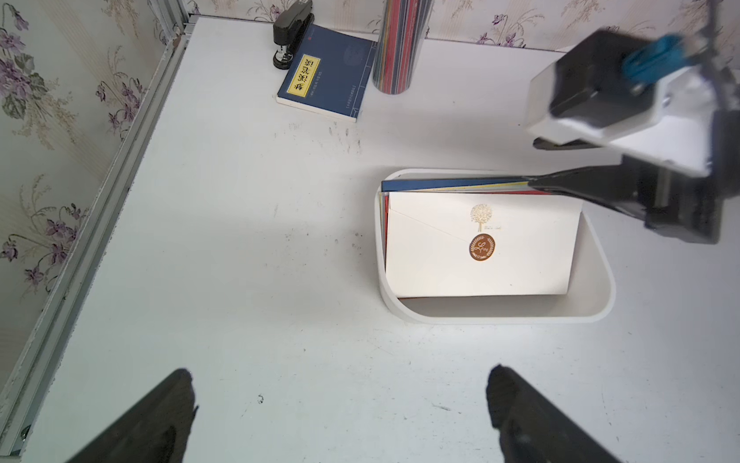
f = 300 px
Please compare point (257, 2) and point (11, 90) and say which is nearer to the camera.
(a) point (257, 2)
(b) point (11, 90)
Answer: (b)
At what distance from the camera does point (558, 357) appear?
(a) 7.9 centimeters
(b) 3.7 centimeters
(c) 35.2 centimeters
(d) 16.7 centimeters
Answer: (c)
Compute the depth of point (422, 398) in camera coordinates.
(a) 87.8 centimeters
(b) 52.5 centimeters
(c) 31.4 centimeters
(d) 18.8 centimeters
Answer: (c)
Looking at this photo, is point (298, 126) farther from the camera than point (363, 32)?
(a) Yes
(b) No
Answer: (b)
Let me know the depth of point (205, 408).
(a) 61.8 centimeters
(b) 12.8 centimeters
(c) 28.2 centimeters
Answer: (c)
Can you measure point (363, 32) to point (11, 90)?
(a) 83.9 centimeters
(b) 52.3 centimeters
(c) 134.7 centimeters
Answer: (b)
